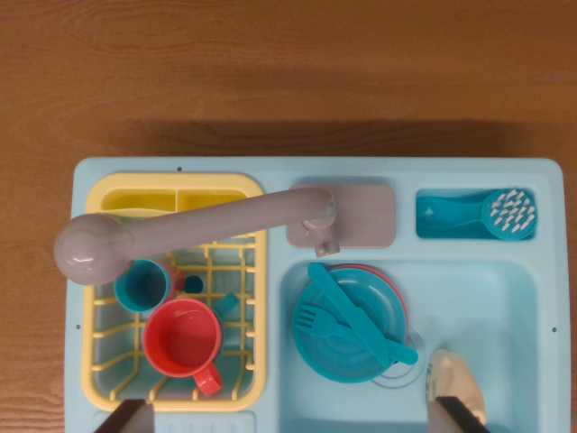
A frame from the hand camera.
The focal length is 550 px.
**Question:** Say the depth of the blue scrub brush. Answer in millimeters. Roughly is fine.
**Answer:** 423 millimeters

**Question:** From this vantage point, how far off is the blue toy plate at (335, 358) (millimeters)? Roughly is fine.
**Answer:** 477 millimeters

